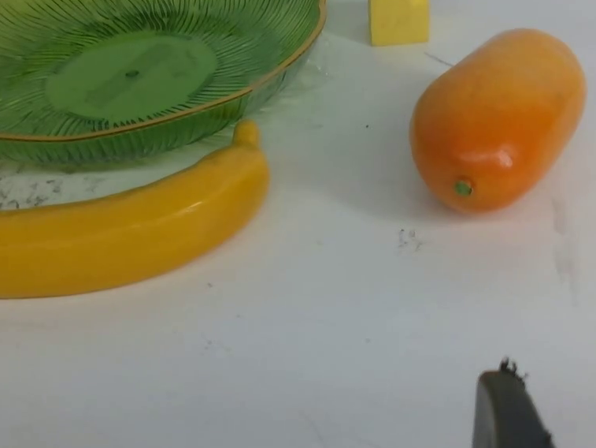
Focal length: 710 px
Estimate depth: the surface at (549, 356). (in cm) 26.2 centimetres
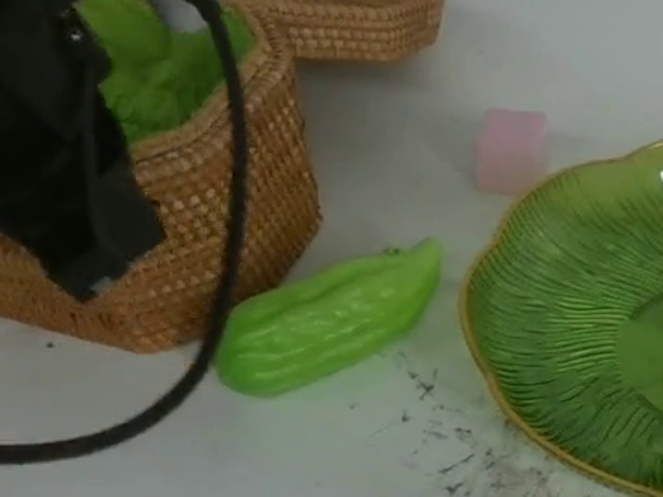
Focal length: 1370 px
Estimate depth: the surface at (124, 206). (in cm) 47.6 centimetres
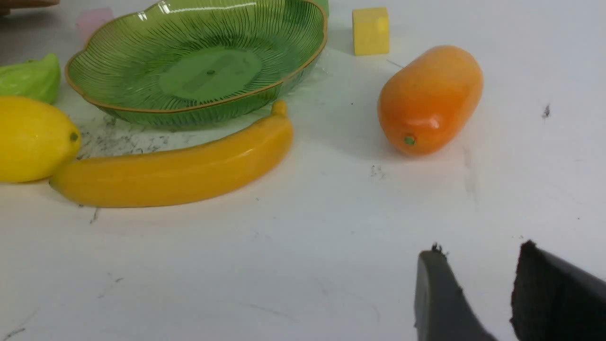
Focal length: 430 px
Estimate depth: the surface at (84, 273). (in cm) 27.5 centimetres
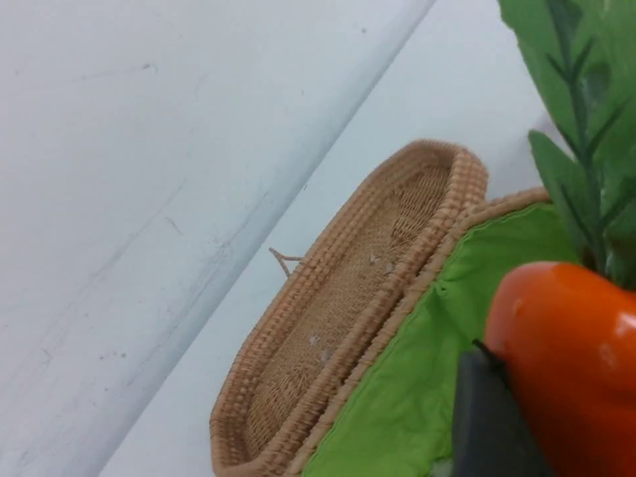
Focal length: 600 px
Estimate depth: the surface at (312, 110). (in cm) 59.8 centimetres
